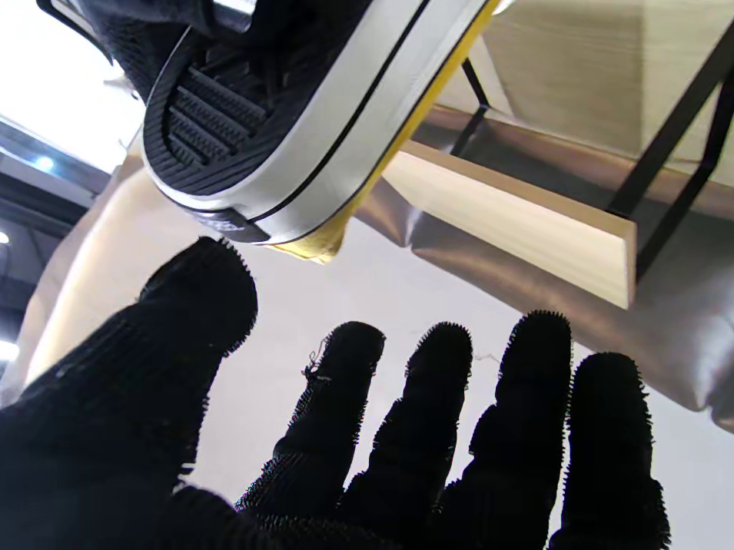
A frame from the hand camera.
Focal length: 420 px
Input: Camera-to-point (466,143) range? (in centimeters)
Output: 61.6 centimetres.
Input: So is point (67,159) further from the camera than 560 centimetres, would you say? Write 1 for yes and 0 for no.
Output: 0
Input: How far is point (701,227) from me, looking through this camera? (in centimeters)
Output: 43.3 centimetres.
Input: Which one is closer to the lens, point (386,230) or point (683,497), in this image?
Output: Point (683,497).
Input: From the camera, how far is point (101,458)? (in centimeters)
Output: 5.5 centimetres.
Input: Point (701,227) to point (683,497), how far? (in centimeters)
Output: 26.3 centimetres.
